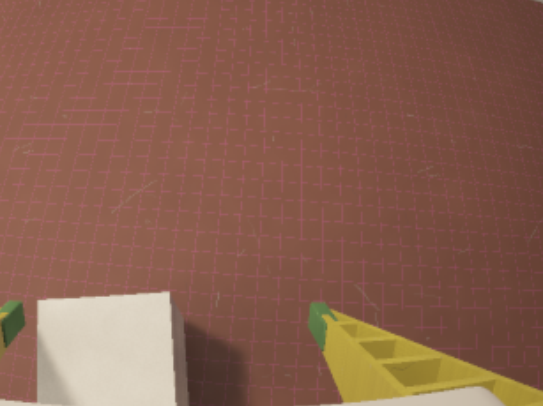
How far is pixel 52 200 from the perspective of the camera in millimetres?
214

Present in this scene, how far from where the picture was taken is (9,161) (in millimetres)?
222

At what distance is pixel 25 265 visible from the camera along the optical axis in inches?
7.77

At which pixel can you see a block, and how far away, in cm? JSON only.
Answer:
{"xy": [112, 352], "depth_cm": 13.9}

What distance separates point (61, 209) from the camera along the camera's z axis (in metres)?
0.212

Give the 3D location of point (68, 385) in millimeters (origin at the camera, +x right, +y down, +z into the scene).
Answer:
(-68, 63, 132)

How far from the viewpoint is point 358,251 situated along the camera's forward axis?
0.216 metres

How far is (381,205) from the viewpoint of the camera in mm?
228

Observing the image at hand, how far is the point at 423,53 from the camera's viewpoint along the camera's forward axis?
0.282 meters

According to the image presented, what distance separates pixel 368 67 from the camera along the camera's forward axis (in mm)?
270

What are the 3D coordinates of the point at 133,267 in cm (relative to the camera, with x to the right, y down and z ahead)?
(-6.5, 3.1, 20.3)
